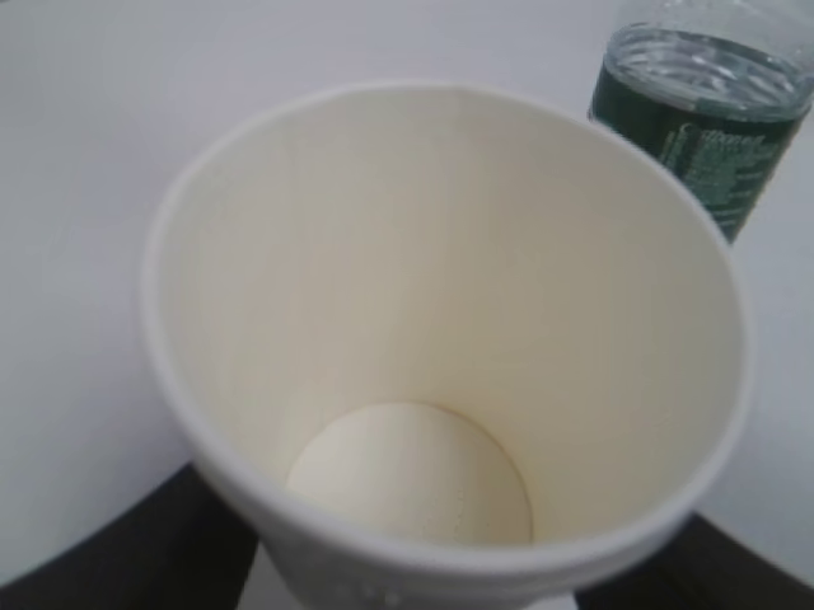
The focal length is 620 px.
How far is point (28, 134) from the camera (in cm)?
28.0
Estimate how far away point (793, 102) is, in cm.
18.0
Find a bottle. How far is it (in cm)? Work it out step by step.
Position in the image: (705, 83)
Edges: (616, 32), (793, 133)
Span in pixels = √((793 - 616)² + (133 - 32)²) = 204 px
Actual span ≈ 6.1 cm
Distance from the camera = focal length · actual span / span in pixels = 620 · 6.1 / 204 = 18.5 cm
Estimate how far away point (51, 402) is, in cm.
17.7
